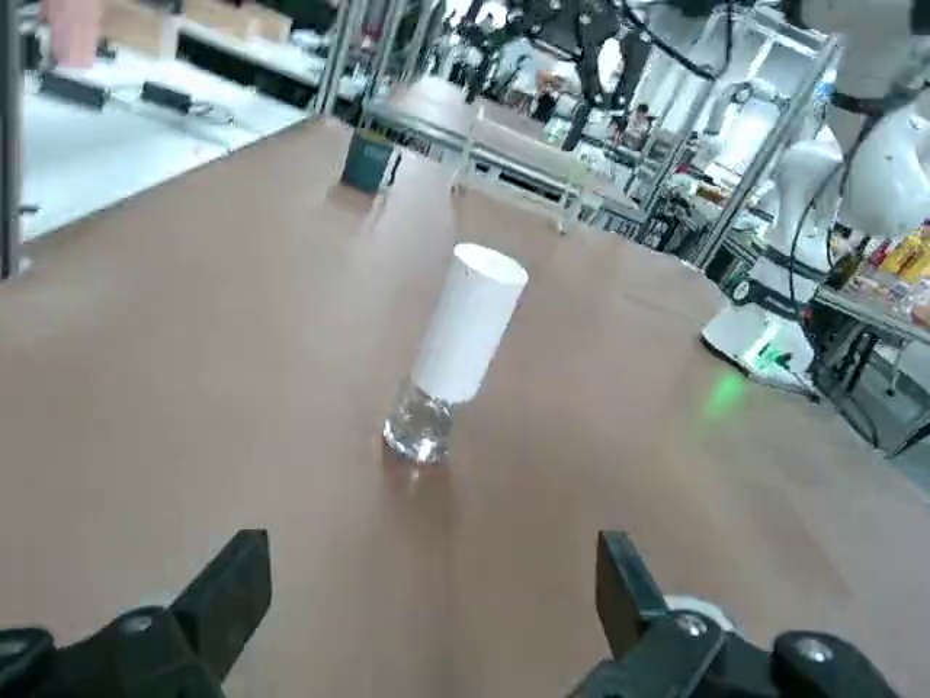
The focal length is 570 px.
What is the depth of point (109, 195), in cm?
68.4
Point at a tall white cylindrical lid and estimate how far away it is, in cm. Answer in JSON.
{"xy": [486, 282], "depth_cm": 39.8}
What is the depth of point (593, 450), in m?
0.596
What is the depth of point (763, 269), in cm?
97.4
